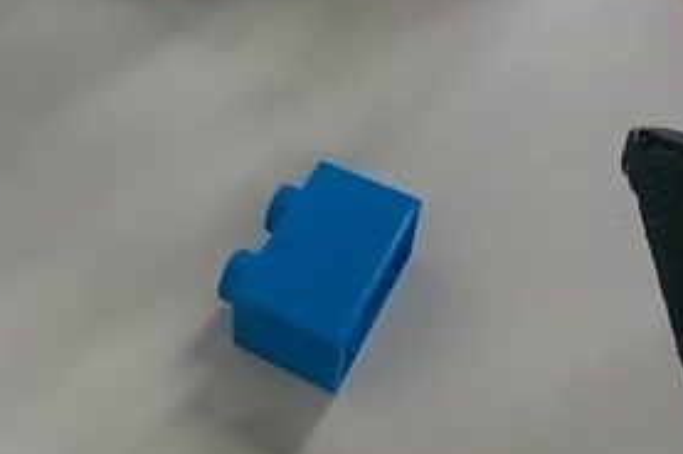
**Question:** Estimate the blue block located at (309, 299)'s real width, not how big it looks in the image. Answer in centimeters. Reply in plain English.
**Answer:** Probably around 2.2 cm.

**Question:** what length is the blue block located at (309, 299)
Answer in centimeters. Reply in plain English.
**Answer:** Looks like 3.7 cm.

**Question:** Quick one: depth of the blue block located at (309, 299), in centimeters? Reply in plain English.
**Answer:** The depth is 16.0 cm.

